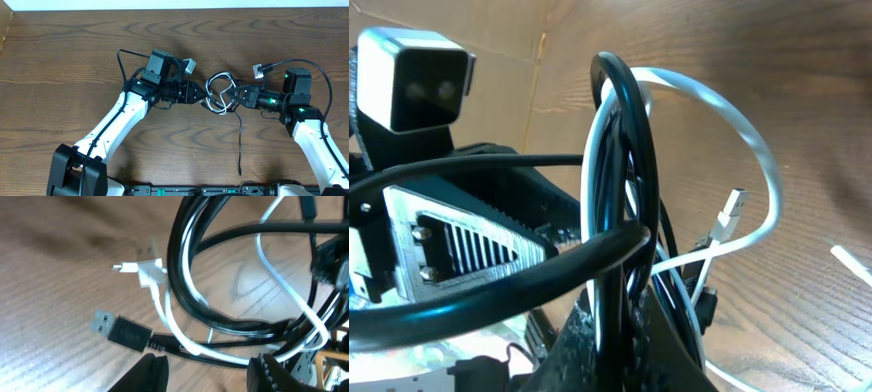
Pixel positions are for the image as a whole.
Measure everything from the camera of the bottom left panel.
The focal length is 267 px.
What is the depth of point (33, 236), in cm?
19.5
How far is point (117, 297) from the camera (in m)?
0.245
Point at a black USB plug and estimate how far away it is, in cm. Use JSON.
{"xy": [122, 330], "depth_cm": 14.1}
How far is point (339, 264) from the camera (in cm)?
12.3
